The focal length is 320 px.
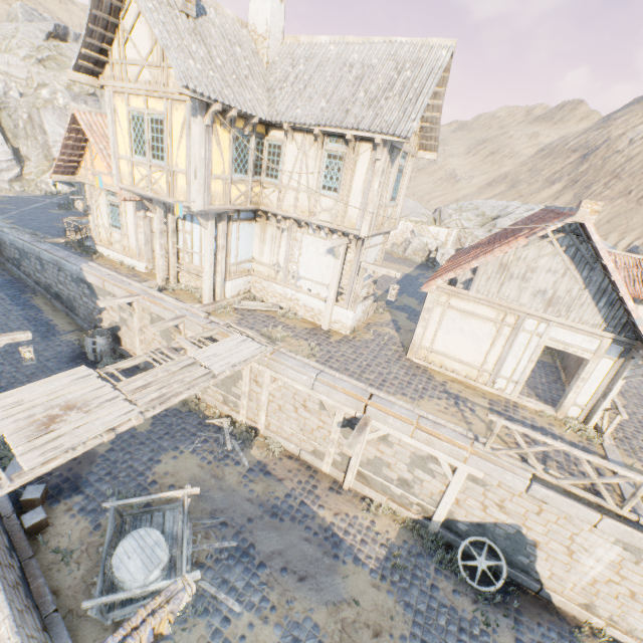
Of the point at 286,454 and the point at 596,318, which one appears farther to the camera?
the point at 286,454

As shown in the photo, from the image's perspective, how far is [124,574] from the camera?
237 inches

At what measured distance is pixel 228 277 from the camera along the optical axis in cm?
1334

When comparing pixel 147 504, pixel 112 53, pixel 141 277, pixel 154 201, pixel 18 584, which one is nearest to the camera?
pixel 18 584

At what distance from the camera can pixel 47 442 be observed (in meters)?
6.21

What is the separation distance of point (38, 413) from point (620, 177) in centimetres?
6916

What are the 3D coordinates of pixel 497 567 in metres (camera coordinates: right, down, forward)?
(4.86, 6.77, 8.86)

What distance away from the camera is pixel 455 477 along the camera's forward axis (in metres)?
8.61

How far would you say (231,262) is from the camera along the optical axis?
13250 mm

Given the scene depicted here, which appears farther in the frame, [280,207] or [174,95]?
[280,207]

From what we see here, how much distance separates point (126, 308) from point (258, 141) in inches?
344

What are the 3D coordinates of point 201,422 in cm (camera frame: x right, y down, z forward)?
(-445, 374, 1191)

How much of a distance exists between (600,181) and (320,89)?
5953 centimetres

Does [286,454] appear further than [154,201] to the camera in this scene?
No

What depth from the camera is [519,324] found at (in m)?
10.0

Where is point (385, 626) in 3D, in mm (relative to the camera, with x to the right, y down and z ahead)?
(1472, 7035, 7418)

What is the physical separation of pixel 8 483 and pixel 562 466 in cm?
1199

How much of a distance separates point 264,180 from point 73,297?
1112 cm

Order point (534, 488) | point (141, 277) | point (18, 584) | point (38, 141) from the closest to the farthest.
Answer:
point (18, 584) → point (534, 488) → point (141, 277) → point (38, 141)

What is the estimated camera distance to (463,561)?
905 centimetres

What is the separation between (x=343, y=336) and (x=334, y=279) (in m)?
2.31

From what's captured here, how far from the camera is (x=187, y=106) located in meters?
9.06

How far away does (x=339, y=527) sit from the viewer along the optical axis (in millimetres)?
9273
